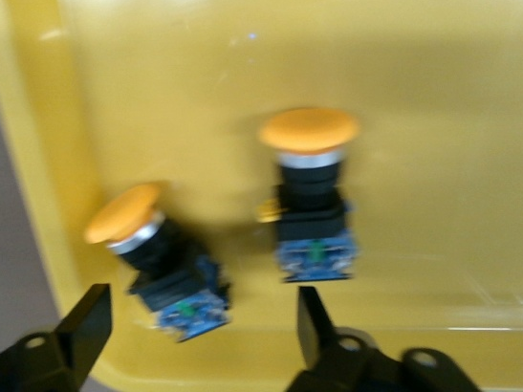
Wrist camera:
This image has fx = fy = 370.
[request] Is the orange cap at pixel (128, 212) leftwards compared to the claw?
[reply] yes
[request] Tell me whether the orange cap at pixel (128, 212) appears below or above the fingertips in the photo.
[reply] above
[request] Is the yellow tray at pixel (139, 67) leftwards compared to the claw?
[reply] yes
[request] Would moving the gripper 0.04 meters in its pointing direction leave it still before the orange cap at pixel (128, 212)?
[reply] no
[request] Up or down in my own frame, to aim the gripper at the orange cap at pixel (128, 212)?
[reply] up
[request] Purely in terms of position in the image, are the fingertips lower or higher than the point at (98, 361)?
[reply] higher
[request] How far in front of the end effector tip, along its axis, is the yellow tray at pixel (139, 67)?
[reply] 0.8 inches
